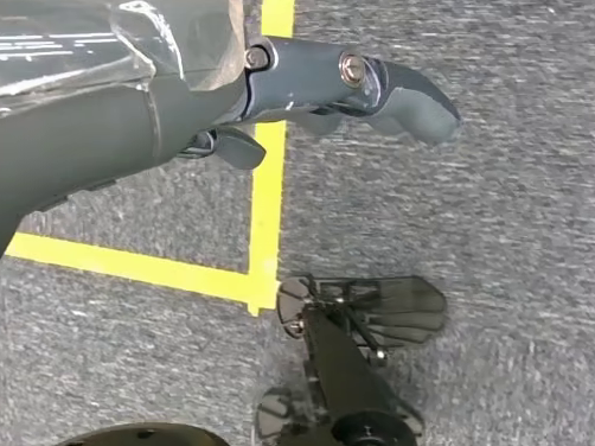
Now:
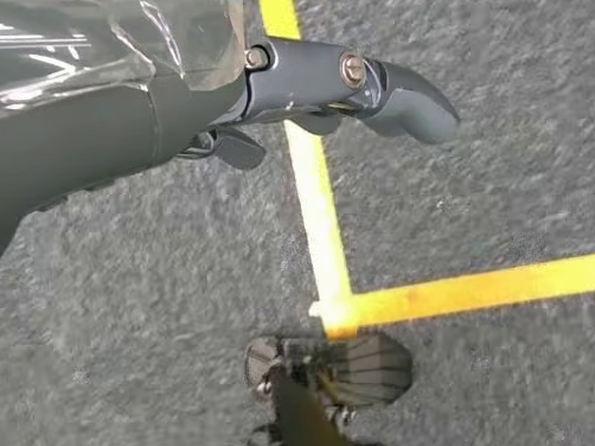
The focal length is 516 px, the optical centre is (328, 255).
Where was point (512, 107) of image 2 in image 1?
out of view
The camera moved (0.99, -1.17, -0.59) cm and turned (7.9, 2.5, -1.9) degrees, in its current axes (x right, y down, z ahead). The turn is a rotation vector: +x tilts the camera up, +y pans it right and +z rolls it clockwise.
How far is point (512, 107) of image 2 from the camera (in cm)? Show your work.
Match in image 1: out of view, so can't triangulate
Estimated depth ≈ 26.2 cm
